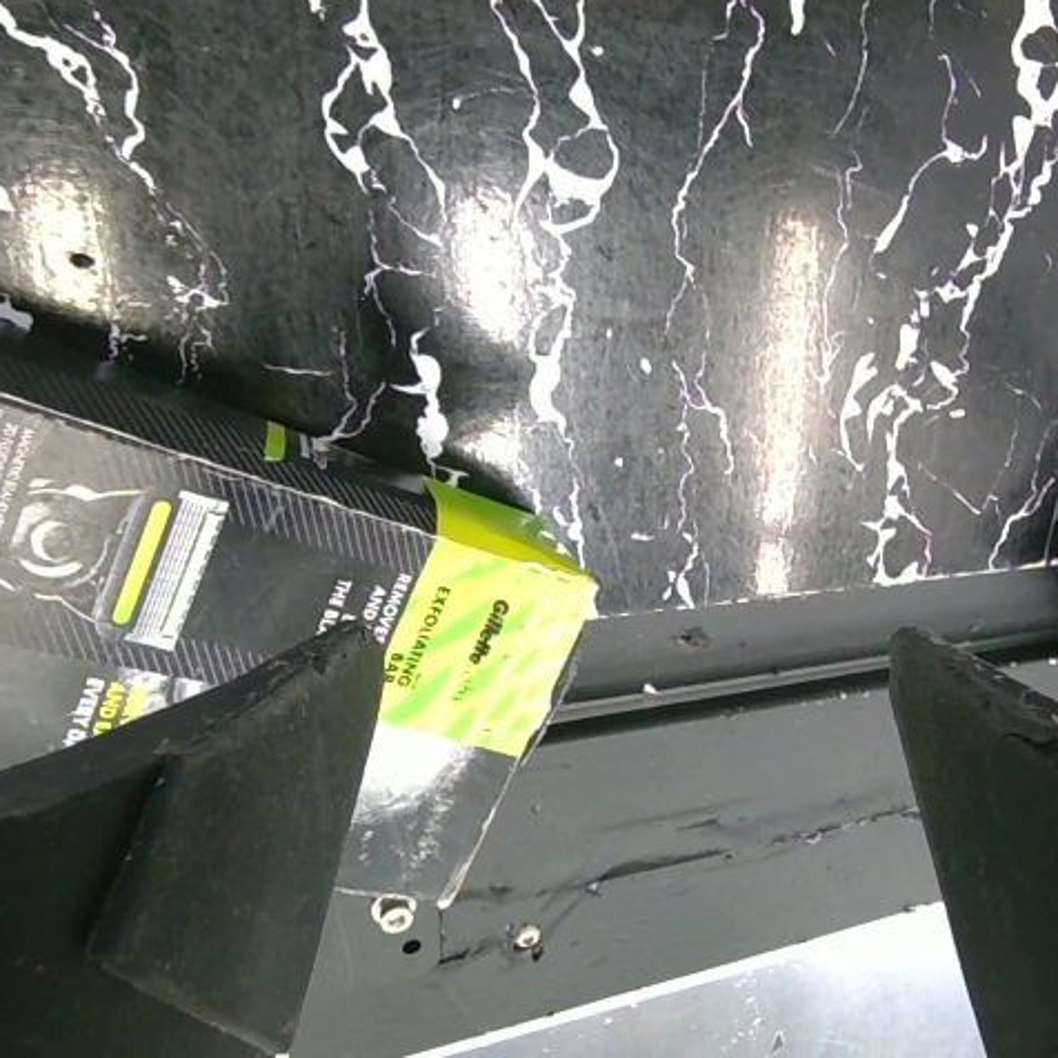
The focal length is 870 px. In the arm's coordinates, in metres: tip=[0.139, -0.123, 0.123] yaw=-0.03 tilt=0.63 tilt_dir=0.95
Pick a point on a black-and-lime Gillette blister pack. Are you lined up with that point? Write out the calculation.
Black-and-lime Gillette blister pack: pixel (143, 536)
Spot straight below the gripper: (492, 467)
Error right in the image ≈ -0.082 m
Error up in the image ≈ 0.008 m, ignoring height (the point only appears below the landing spot because of the viewpoint)
Image right, in the arm's axes = (cos(yaw), sin(yaw)) = (cos(-0.03), sin(-0.03)) = (1.000, -0.030)
Image up, in the arm's axes = (-sin(yaw), cos(yaw)) = (0.030, 1.000)
Move = error right × image right + error up × image up = -0.082 × (1.000, -0.030) + 0.008 × (0.030, 1.000) = (-0.082, 0.010) m
New position = tip + move = (0.139, -0.123) + (-0.082, 0.010) = (0.057, -0.113) m
Length of the move = √((-0.082)² + 0.010²) = 0.083 m
Lined up (within 0.02 m)? 0.083 ≥ 0.02, so no
